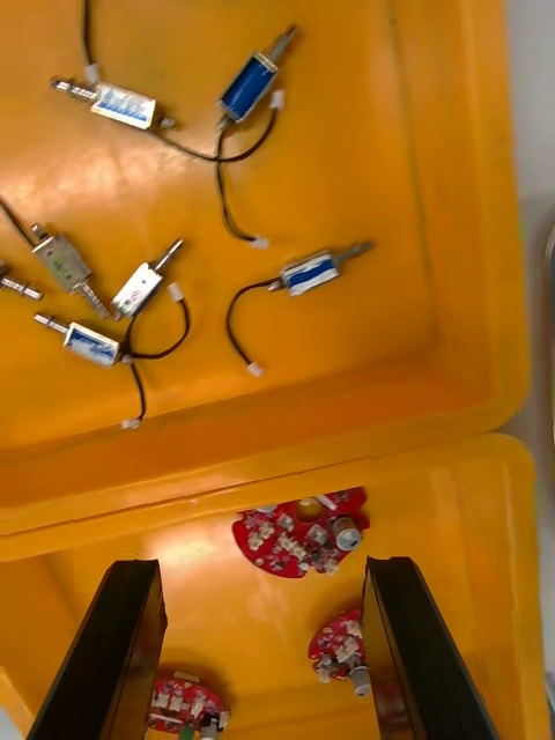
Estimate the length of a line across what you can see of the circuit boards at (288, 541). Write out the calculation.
Actual size ≈ 8.8 cm
Edge pixels: (242, 551), (368, 525)
Apparent size = sqrt((368 - 242)^2 + (551 - 525)^2) = 129 px
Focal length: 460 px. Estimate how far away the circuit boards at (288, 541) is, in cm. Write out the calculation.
Distance from the camera = focal length * actual size / apparent size = 460 * 8.8 / 129 = 31.4 cm
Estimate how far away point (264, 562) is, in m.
0.309
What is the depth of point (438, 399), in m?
0.230
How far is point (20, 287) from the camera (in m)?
0.251
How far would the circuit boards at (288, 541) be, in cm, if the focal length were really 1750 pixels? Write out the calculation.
Distance from the camera = focal length * actual size / apparent size = 1750 * 8.8 / 129 = 119.4 cm
